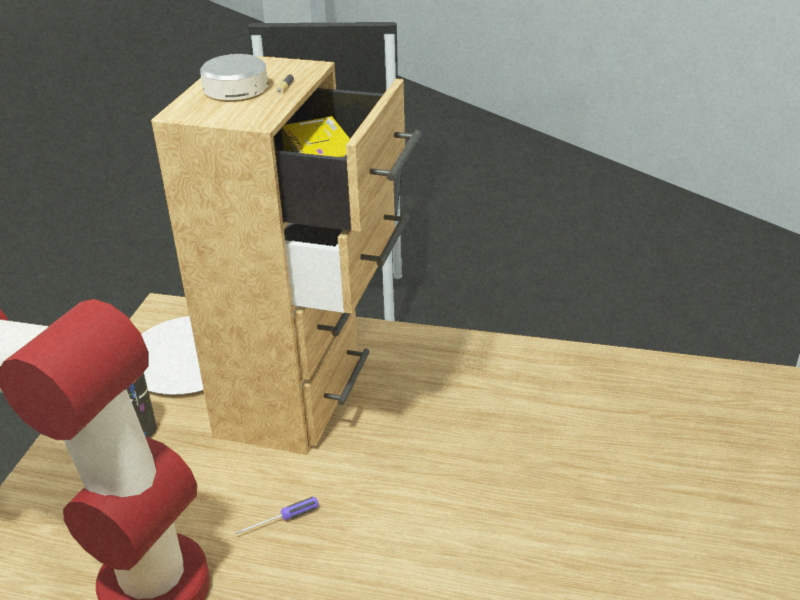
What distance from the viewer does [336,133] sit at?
126.1 cm

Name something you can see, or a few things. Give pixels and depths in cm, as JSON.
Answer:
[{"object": "screwdriver", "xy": [292, 511], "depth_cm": 131.9}]

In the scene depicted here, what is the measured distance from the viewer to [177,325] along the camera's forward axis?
1.696 meters

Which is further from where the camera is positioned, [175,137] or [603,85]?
[603,85]

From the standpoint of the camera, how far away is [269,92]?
1.230 m

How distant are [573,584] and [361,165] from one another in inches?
23.91

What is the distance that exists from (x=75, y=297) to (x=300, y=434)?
1897 mm

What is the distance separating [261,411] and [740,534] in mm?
703

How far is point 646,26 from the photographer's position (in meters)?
3.390

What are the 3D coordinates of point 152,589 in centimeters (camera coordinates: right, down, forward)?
(-31.0, 36.3, 117.4)

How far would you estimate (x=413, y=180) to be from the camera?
366.5 cm

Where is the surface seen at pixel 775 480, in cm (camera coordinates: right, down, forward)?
(54.7, 26.3, 136.5)

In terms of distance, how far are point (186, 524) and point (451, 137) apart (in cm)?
287.9

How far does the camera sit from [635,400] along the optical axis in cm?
151.6

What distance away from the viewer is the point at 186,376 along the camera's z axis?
1.589 m

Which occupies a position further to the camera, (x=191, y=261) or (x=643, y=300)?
(x=643, y=300)

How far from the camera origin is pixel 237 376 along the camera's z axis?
1.377 m

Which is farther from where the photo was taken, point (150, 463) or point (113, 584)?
point (113, 584)
